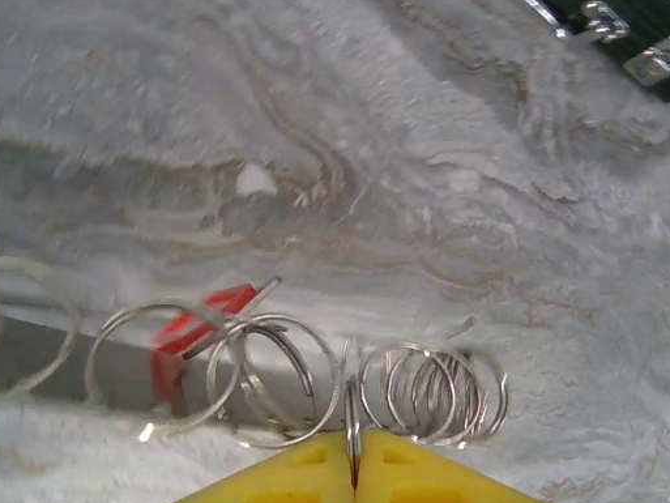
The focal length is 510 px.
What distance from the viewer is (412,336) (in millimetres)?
294

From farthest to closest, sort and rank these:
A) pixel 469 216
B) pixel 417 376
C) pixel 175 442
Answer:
pixel 469 216
pixel 417 376
pixel 175 442

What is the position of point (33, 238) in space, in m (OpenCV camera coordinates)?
(-0.138, -0.006, 0.235)

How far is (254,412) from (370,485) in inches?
7.84

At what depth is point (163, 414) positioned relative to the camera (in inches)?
9.55

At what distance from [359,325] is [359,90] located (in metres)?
0.138

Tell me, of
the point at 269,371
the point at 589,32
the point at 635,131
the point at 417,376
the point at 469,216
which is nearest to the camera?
the point at 269,371

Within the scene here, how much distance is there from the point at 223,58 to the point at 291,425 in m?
0.198

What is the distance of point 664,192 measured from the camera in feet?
1.271

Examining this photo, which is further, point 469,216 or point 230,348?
point 469,216

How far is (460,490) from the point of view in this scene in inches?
2.69

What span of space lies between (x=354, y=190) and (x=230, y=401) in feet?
0.439

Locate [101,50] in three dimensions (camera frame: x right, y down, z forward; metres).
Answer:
(-0.116, -0.100, 0.259)

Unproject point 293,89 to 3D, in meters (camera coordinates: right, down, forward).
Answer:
(-0.023, -0.091, 0.292)

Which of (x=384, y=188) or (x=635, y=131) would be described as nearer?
(x=384, y=188)

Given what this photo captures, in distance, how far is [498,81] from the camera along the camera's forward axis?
13.59 inches

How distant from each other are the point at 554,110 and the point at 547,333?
0.514 ft

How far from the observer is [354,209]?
29.4 centimetres

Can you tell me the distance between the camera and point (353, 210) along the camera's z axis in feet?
0.963

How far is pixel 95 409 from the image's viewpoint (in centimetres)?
23.3

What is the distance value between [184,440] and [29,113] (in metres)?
0.171

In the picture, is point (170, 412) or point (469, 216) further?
point (469, 216)

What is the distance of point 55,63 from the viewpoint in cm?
25.0
